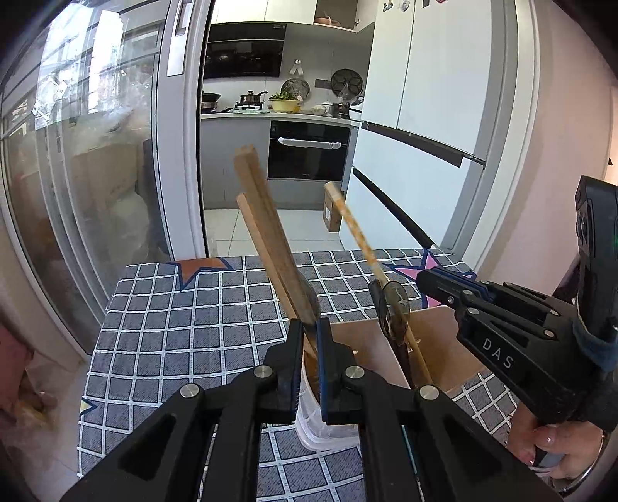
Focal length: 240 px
> Tell me the distance between the point at [481, 253] and the point at [216, 113]. Report lengths in cm. Round it.
175
> Which has the larger distance to the camera, the point at [344, 293] or the point at [481, 253]?
point at [481, 253]
> Please estimate how far the point at [455, 267] lies from the point at [493, 246]. Report lengths in cm. Round it.
11
> Could you estimate how far the point at [455, 267] is from the camera? Report lengths in cm. Round it.
50
> Next, the distance between the point at [344, 293] and the point at [278, 66]. Report lengths in cm. Round it.
214
> I'd like the distance from the camera to the point at [493, 246]. Report lengths in cm. Round it.
43
